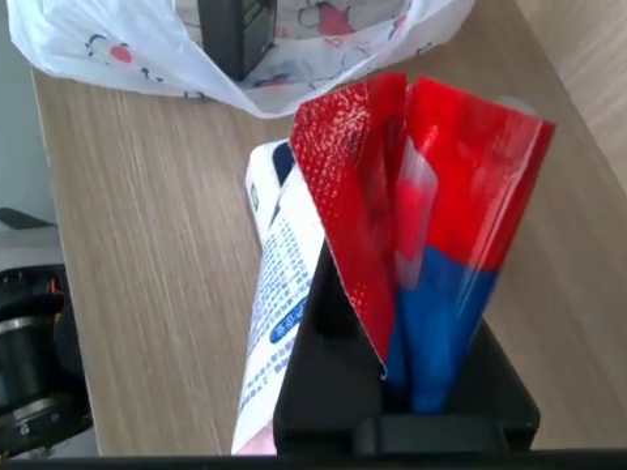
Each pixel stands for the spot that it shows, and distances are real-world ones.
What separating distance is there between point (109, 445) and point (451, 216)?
0.283 meters

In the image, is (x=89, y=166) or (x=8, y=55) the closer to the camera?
(x=89, y=166)

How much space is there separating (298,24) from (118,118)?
18.6 cm

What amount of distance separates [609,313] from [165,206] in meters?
0.380

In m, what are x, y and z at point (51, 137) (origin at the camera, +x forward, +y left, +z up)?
(0.325, 0.194, 0.072)

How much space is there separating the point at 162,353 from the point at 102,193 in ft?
0.407

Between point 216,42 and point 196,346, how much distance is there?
22.8 cm

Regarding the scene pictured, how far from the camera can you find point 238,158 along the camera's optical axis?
34.4cm

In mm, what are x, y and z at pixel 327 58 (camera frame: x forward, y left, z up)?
(389, -13, 162)

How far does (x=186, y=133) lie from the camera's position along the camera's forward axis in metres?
0.344

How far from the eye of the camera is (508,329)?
1.106 ft

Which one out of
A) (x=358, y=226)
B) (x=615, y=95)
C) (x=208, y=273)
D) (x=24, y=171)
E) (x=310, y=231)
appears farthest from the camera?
(x=24, y=171)

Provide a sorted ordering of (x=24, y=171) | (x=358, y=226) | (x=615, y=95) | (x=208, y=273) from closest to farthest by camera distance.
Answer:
(x=358, y=226), (x=208, y=273), (x=615, y=95), (x=24, y=171)

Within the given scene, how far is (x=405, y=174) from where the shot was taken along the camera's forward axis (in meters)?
0.066

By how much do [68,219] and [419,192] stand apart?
0.307 m

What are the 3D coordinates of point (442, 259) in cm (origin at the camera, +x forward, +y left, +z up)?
(6.3, -1.9, -0.4)

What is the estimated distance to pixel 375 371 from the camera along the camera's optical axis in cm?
7.3

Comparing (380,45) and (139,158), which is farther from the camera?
(380,45)

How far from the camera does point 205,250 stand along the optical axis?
1.036 feet

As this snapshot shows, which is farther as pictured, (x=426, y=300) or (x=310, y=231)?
(x=310, y=231)

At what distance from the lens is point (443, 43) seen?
16.36 inches

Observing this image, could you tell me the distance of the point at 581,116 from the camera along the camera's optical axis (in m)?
0.412

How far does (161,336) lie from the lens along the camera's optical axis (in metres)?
0.292
